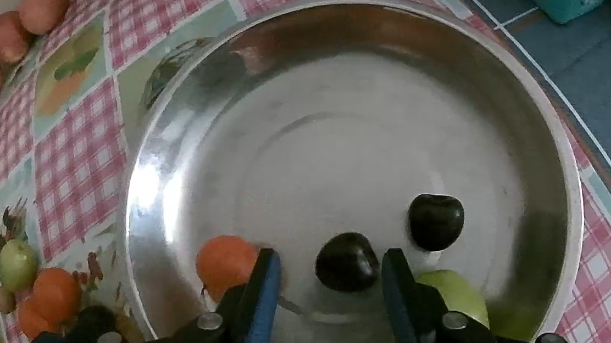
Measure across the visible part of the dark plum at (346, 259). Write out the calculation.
Actual span ≈ 2.7 cm
Opposite edges: (346, 232), (346, 292)
Span in the image = 292 - 232 = 60 px
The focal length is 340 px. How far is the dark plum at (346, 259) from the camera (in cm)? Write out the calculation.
Depth = focal length * actual span / span in the image = 340 * 2.7 / 60 = 15.3 cm
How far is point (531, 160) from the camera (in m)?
0.141
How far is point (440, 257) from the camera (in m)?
0.153
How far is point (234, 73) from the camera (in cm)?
18.6
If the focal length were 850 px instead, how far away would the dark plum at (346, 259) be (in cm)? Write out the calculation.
Depth = focal length * actual span / span in the image = 850 * 2.7 / 60 = 38.2 cm
